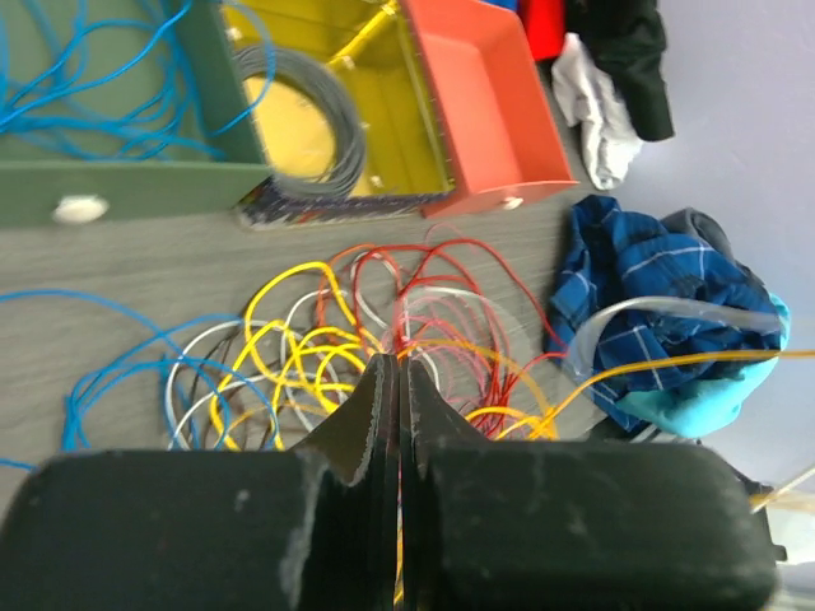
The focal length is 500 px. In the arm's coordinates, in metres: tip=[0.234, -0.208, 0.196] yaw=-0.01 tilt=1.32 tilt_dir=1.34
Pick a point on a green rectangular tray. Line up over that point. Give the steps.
Green rectangular tray: at (166, 191)
Where the gripper would land: (189, 426)
Gap right in the picture ≈ -0.043 m
Gap up in the picture ≈ 0.113 m
Picture right, in the arm's axes = (cos(yaw), sin(yaw)) = (cos(-0.01), sin(-0.01)) = (1.000, -0.010)
Picture up, in the arm's axes = (-sin(yaw), cos(yaw)) = (0.010, 1.000)
Move = gap right * picture right + gap up * picture up = -0.043 * (1.000, -0.010) + 0.113 * (0.010, 1.000) = (-0.042, 0.113) m
Target = tip + move = (0.234, -0.208) + (-0.042, 0.113) = (0.192, -0.095) m
Distance to move = sqrt((-0.042)^2 + 0.113^2) = 0.121 m
Lined up already (within 0.02 m)? 0.121 >= 0.02, so no
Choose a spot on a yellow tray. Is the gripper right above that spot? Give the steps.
Yellow tray: at (382, 141)
Where the gripper would land: (189, 426)
Gap right in the picture ≈ 0.124 m
Gap up in the picture ≈ 0.250 m
Picture right, in the arm's axes = (cos(yaw), sin(yaw)) = (cos(-0.01), sin(-0.01)) = (1.000, -0.010)
Picture up, in the arm's axes = (-sin(yaw), cos(yaw)) = (0.010, 1.000)
Move = gap right * picture right + gap up * picture up = 0.124 * (1.000, -0.010) + 0.250 * (0.010, 1.000) = (0.127, 0.249) m
Target = tip + move = (0.234, -0.208) + (0.127, 0.249) = (0.361, 0.041) m
Distance to move = sqrt(0.127^2 + 0.249^2) = 0.280 m
Lined up (within 0.02 m)? 0.280 >= 0.02, so no
